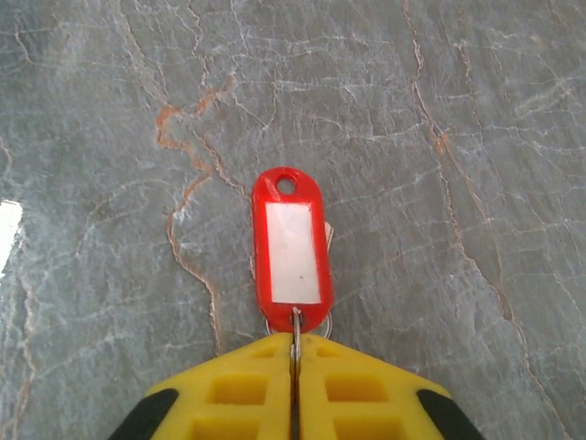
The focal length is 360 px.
- Which has the larger distance to the camera, pixel (488, 309) or pixel (115, 162)?
= pixel (488, 309)
- Is it the case that pixel (143, 236) lies farther from the camera than pixel (569, 329)?
= nope
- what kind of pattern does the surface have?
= it's grey with thin, cracked-looking veins, some pale and some rusty brown.
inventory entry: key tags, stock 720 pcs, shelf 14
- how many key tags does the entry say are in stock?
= 720 pcs
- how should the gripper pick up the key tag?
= close the jaws gently on the tag's side edges so the smooth plastic doesn't slip or bend.
- How far does pixel (511, 396) lie from the point of view of this shot, in inches? Digits only.
= 4.6
- Okay, the red tag located at (293, 240) versus pixel (550, 356): which one's closer to the camera?
= red tag located at (293, 240)
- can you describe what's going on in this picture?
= a yellow gripper is at the bottom of the view, right by a red plastic key tag with a blank white label. the tag is lying on a grey, veined stone-like surface, with a metal ring partly visible at its lower end.
